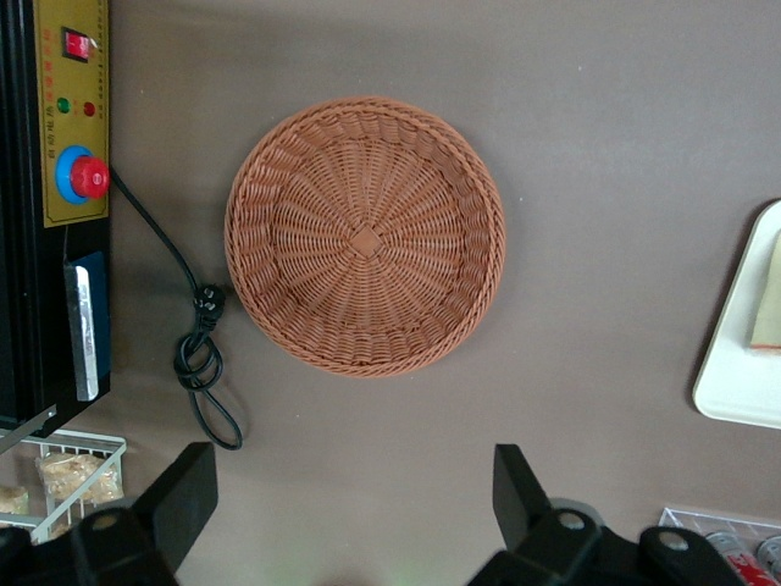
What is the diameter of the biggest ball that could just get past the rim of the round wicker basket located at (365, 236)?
27.4 cm.
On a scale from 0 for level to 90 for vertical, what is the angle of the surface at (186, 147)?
0°.
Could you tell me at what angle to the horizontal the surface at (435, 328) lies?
60°.
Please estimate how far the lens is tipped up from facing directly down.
16°.
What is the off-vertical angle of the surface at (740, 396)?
89°.
